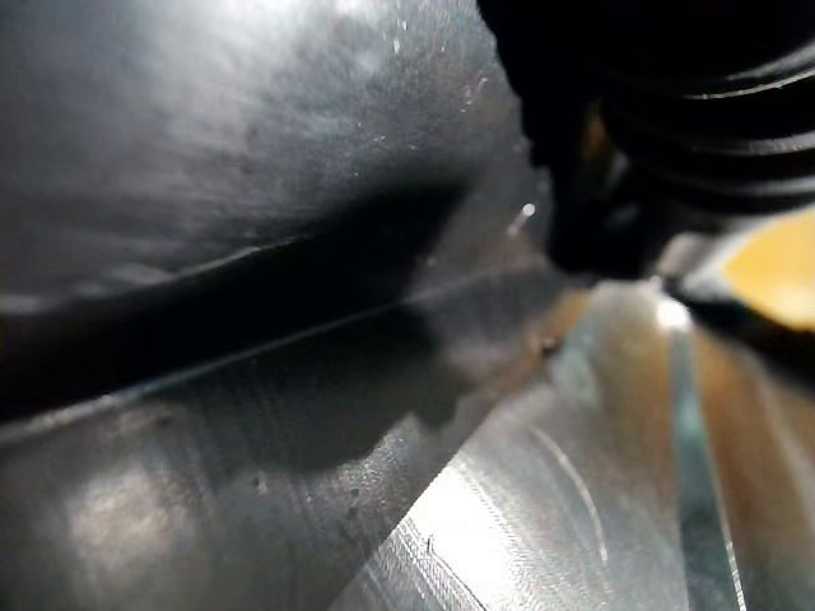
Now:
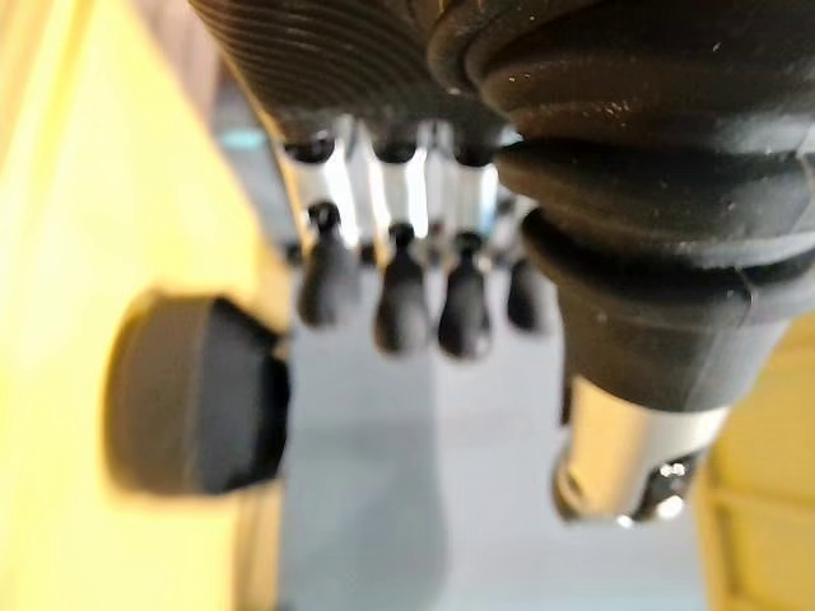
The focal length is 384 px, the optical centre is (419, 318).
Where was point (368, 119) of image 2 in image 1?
moved
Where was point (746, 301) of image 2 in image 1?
moved
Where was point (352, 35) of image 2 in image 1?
moved
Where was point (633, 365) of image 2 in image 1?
on the gripper
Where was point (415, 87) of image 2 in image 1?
moved
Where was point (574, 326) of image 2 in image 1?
on the gripper
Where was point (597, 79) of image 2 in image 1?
on the gripper
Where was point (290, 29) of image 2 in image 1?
moved
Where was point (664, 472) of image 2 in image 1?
moved
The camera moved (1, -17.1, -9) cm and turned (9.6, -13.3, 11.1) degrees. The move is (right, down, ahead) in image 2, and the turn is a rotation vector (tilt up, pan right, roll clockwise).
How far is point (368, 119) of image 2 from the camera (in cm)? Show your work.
In image 1: it moved, so can't triangulate
Estimated depth ≈ 8.7 cm
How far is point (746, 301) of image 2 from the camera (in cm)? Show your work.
In image 1: it moved, so can't triangulate
Estimated depth ≈ 4.9 cm
